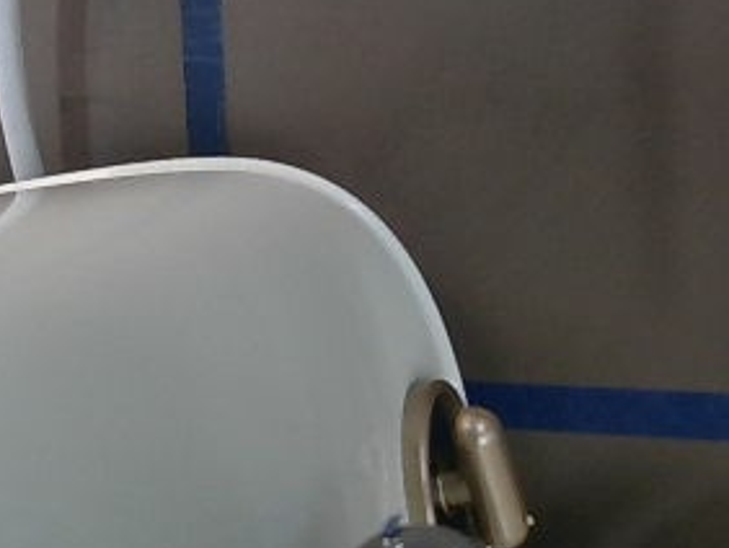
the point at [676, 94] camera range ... 9 inches.
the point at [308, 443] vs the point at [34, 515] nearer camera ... The point at [34, 515].
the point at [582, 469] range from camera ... 10 inches.
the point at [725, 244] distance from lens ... 9 inches.
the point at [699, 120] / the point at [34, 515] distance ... 6 inches.
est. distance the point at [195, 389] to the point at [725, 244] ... 5 inches.
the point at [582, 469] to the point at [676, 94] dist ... 3 inches.
